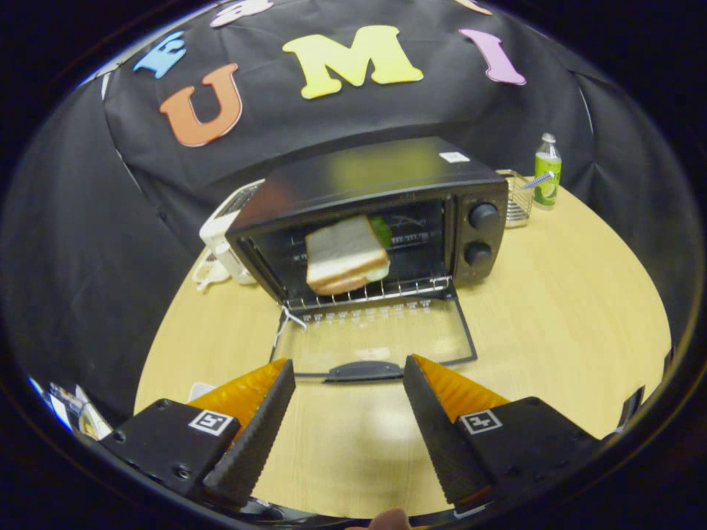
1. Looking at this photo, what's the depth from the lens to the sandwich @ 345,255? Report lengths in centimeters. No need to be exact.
It's roughly 28 cm from the lens.
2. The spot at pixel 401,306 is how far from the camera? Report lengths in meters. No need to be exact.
About 0.33 m from the camera.
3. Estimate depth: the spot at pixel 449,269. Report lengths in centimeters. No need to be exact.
About 30 cm.
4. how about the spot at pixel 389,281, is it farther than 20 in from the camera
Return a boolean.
false
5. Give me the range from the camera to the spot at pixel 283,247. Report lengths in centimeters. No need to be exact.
30 cm or so.
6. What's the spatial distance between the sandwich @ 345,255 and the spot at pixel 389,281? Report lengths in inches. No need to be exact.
roughly 3 in
